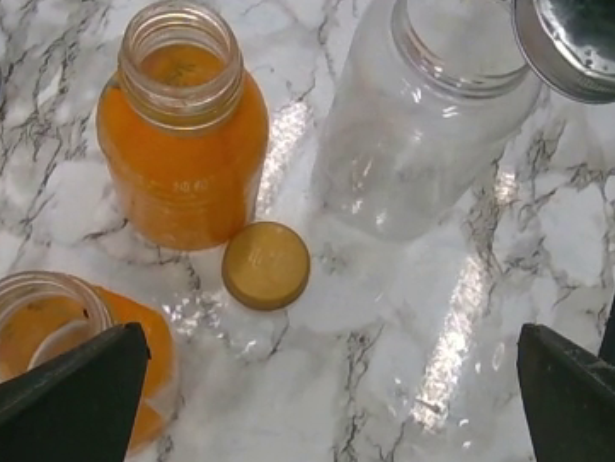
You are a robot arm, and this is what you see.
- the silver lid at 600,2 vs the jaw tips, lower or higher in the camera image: higher
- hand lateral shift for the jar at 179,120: 5.1 cm to the left
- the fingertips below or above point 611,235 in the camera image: below
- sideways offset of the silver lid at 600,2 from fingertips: 7.5 cm to the right
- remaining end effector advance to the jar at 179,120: 9.1 cm
